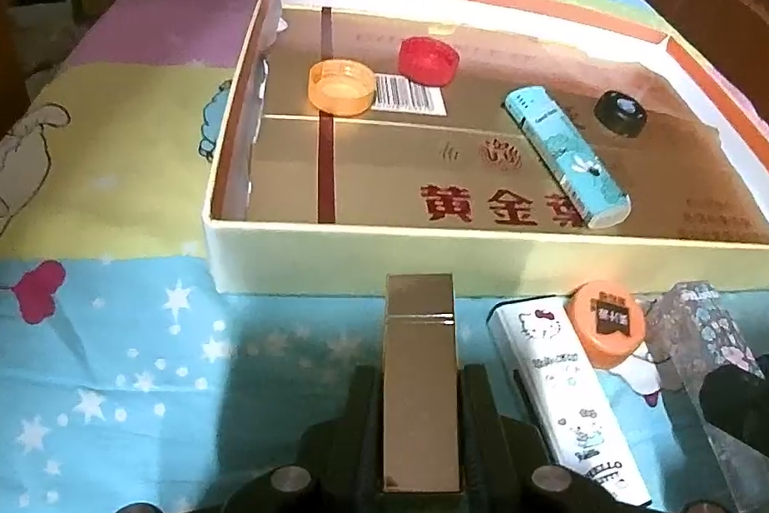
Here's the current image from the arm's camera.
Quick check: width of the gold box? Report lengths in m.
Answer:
About 0.018 meters
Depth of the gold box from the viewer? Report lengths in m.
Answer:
About 0.118 meters
